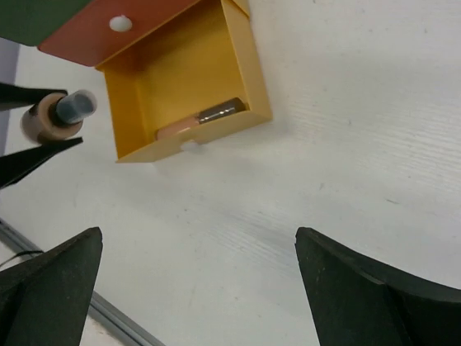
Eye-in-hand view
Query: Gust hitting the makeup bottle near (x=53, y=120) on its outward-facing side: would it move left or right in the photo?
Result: right
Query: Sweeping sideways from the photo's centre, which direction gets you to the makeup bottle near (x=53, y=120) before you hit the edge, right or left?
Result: left
